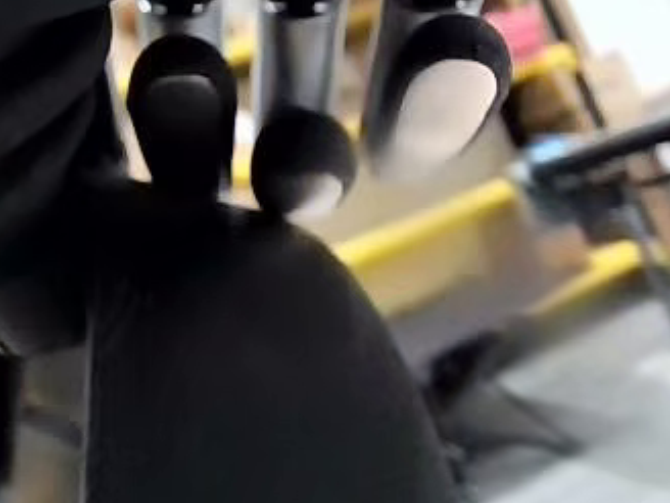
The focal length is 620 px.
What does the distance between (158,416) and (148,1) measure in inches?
2.78

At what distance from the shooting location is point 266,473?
0.265 feet

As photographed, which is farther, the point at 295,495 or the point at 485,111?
the point at 485,111

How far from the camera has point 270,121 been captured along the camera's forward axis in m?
0.122

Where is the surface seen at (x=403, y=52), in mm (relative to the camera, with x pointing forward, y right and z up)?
(110, 12, 35)

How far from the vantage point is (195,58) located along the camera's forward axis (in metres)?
0.102

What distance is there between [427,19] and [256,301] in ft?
0.181

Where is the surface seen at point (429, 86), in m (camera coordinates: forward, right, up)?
(0.111, 0.016, 0.029)

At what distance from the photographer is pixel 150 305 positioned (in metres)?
0.087

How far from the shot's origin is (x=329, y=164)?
0.117 metres

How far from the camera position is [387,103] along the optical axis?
117 mm

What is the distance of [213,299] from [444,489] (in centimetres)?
3.9

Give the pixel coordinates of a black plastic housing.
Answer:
(258, 483)

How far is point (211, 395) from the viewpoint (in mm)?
83

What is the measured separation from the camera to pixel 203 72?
4.01 inches
